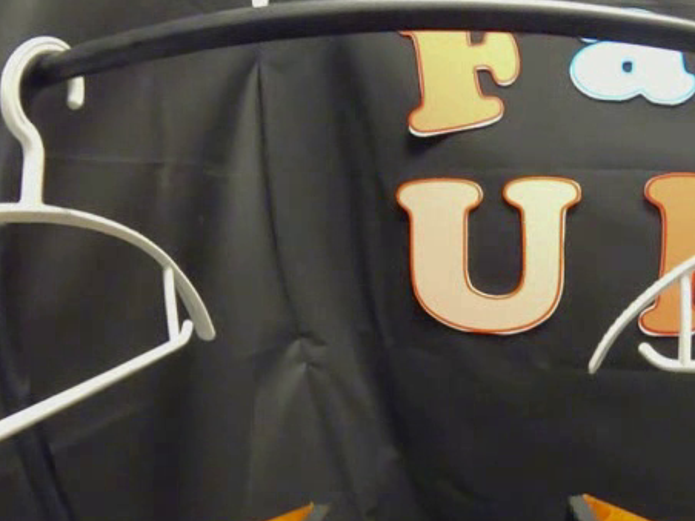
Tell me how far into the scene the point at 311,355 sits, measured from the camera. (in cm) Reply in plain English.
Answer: The depth at the point at 311,355 is 74 centimetres.
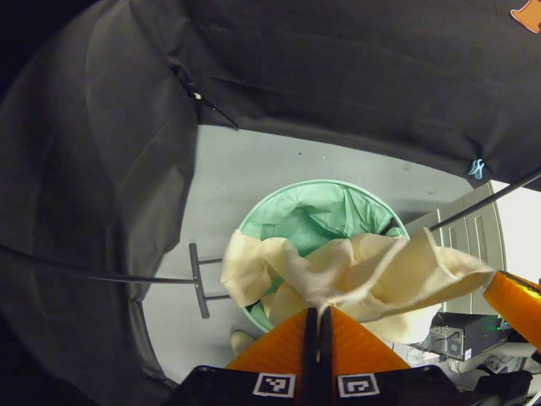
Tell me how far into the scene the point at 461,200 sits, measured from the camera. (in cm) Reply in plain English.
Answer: The depth at the point at 461,200 is 55 centimetres.
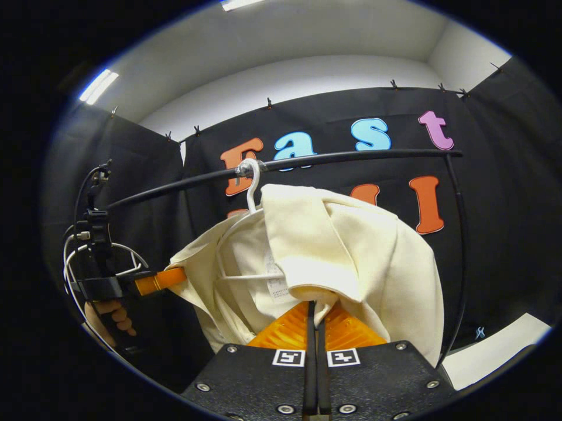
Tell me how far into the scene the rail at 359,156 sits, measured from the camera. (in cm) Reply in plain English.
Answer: The depth at the rail at 359,156 is 28 centimetres.
